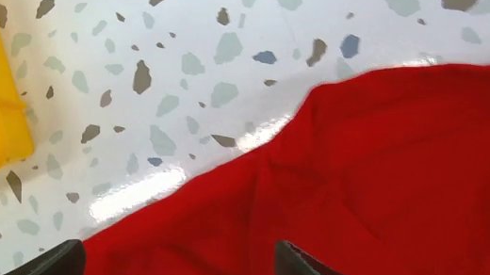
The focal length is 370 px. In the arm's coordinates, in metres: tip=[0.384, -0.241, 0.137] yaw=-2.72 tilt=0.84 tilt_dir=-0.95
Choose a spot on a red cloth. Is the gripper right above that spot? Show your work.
Red cloth: pixel (375, 181)
Where the gripper would land: (219, 217)
Gap right in the image ~ 0.105 m
Gap up in the image ~ 0.027 m
Image right, in the arm's axes = (cos(yaw), sin(yaw)) = (cos(-2.72), sin(-2.72)) = (-0.912, -0.409)
Image up, in the arm's axes = (-sin(yaw), cos(yaw)) = (0.409, -0.912)
Move = gap right * image right + gap up * image up = 0.105 * (-0.912, -0.409) + 0.027 * (0.409, -0.912) = (-0.085, -0.068) m
Goal = tip + move = (0.384, -0.241) + (-0.085, -0.068) = (0.299, -0.309) m
Length of the move = sqrt((-0.085)**2 + (-0.068)**2) = 0.109 m
Lined up (within 0.02 m)? 0.109 >= 0.02, so no
